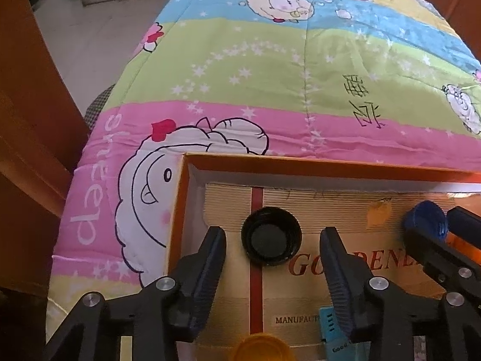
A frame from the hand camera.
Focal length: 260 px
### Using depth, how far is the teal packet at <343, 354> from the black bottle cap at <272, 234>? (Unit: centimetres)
Close to 7.3 centimetres.

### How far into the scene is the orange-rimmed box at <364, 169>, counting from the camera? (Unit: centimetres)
About 13.4 centimetres.

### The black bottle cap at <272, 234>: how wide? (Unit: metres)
Best guess: 0.031 metres.

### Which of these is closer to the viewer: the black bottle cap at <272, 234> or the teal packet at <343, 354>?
Closer: the teal packet

